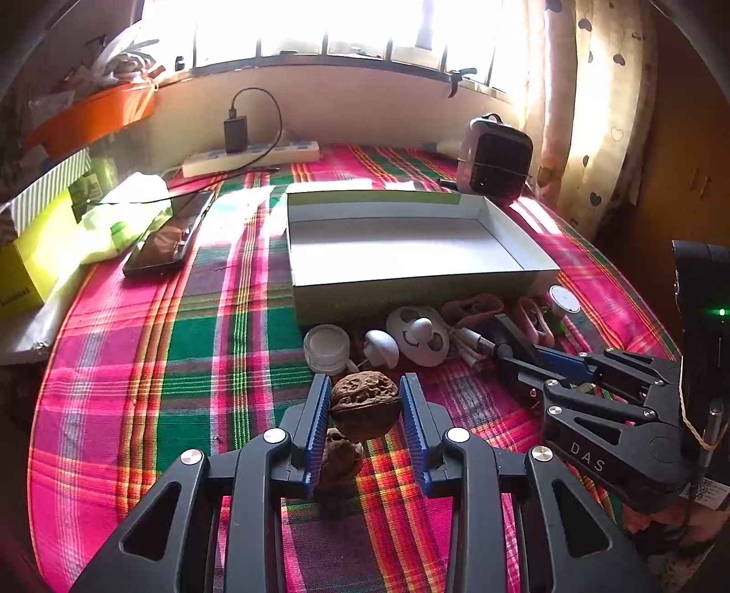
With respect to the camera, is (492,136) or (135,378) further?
(492,136)

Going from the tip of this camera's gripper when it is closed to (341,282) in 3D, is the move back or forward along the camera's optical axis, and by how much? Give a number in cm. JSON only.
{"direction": "forward", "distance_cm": 3.9}

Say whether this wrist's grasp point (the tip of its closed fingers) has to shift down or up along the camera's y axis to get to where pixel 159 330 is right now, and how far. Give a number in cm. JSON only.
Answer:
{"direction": "up", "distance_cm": 1.9}

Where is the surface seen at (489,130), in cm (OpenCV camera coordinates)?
(17.9, -25.7, 31.5)

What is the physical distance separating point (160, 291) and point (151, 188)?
0.18 meters

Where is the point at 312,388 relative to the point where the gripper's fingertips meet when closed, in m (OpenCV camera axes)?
(-0.020, -0.004, -0.024)

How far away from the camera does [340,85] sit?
17.87 inches

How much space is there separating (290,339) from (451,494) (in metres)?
0.14

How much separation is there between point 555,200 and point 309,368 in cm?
64.3

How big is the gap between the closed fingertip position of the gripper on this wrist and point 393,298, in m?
0.08

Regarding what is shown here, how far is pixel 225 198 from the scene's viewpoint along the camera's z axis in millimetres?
324

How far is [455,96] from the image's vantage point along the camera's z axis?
510 mm

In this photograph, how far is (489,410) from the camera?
158mm

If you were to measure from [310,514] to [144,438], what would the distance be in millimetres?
107

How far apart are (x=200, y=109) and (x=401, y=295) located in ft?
1.90

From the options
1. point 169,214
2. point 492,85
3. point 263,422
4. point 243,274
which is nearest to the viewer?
point 263,422

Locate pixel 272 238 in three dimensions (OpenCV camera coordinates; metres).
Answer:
(-0.092, -0.071, 0.262)

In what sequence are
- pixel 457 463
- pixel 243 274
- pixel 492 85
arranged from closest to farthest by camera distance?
pixel 457 463 < pixel 243 274 < pixel 492 85

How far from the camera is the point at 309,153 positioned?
0.43m

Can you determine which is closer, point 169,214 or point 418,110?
point 169,214

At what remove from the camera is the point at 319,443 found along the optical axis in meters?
0.08

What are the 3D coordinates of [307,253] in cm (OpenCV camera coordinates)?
(-5.1, -5.0, 24.5)

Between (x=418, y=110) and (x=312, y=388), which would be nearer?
(x=312, y=388)

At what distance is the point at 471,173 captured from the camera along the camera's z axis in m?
0.36

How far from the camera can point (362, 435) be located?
10.8cm

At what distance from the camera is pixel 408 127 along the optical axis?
556 millimetres

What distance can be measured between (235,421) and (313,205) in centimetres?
22.0
